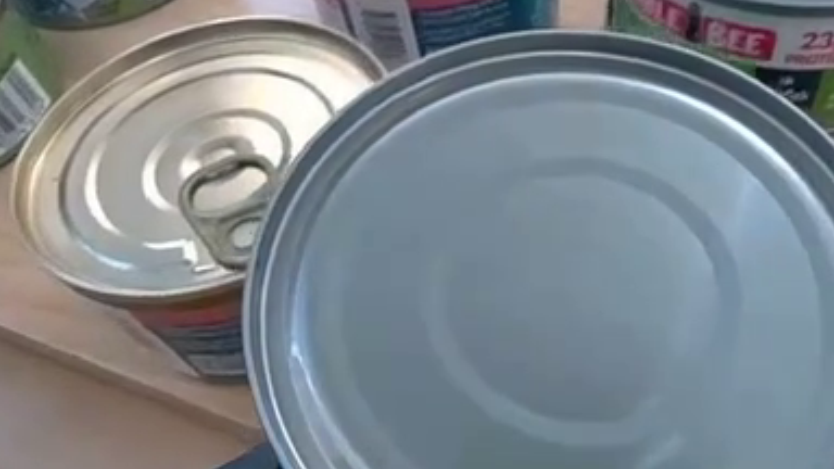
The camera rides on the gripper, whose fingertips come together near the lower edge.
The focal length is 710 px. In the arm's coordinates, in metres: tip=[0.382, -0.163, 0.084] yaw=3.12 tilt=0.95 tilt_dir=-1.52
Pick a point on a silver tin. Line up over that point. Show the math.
Silver tin: pixel (594, 331)
Where the gripper would land: (573, 450)
Gap right in the picture ≈ 0.003 m
Gap up in the picture ≈ 0.001 m
Picture right, in the arm's axes = (cos(yaw), sin(yaw)) = (cos(3.12), sin(3.12)) = (-1.000, 0.022)
Picture up, in the arm's axes = (-sin(yaw), cos(yaw)) = (-0.022, -1.000)
Move = gap right · picture right + gap up · picture up = 0.003 · (-1.000, 0.022) + 0.001 · (-0.022, -1.000) = (-0.003, -0.001) m
New position = tip + move = (0.382, -0.163) + (-0.003, -0.001) = (0.379, -0.164) m
Distance to move = √((-0.003)² + (-0.001)²) = 0.003 m
Already lined up (within 0.02 m)? 0.003 < 0.02, so yes
